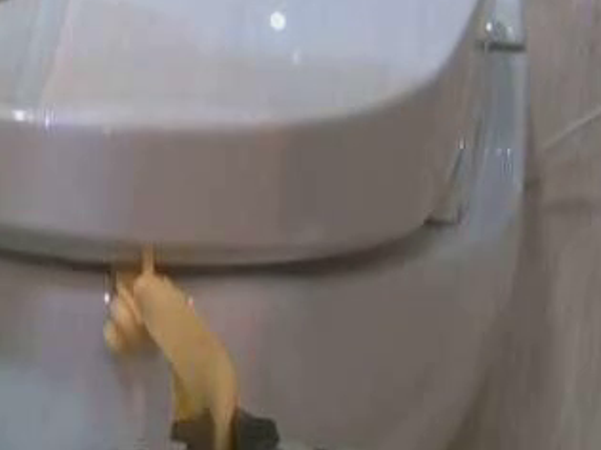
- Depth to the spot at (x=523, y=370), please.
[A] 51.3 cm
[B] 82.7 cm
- [B] 82.7 cm
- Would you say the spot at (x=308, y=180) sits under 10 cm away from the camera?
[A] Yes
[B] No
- [B] No
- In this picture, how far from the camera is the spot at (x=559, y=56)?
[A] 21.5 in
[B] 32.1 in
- [B] 32.1 in
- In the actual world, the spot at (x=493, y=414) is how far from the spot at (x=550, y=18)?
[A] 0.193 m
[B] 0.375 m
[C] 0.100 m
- [B] 0.375 m
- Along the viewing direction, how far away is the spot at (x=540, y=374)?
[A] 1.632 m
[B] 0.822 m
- [B] 0.822 m
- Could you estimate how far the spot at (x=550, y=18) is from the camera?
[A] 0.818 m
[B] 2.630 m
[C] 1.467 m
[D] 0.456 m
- [A] 0.818 m
